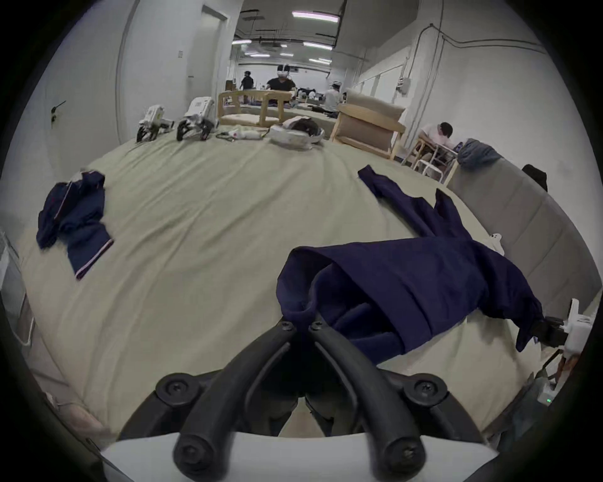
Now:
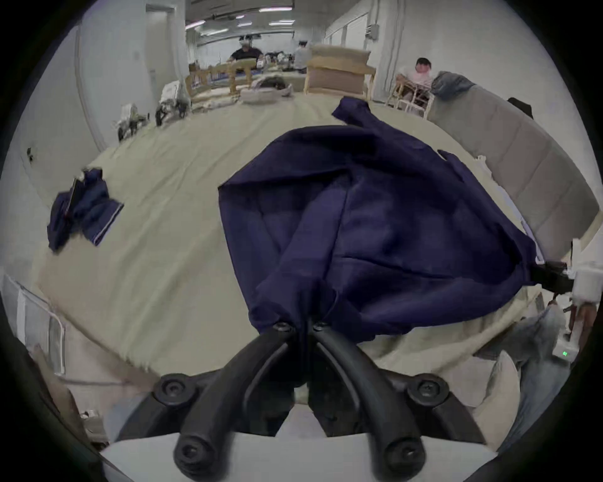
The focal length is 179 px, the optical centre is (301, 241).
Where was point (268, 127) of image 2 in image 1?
[295, 184]
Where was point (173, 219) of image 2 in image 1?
[168, 298]
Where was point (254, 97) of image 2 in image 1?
[284, 138]
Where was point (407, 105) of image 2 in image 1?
[426, 166]
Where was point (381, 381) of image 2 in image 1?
on the gripper
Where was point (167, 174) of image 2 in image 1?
[169, 219]
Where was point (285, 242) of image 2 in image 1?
hidden
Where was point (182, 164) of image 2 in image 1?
[189, 211]
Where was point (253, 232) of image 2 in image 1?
hidden
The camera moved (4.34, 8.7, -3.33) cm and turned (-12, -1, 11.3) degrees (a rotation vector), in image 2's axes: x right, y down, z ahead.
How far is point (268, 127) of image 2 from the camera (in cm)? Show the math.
Same point in image 1: (295, 184)
Lens distortion: too large to triangulate
Depth by eye: about 38.0 cm
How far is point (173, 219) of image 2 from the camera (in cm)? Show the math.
Same point in image 1: (168, 298)
Lens distortion: too large to triangulate
Depth by eye: about 20.6 cm
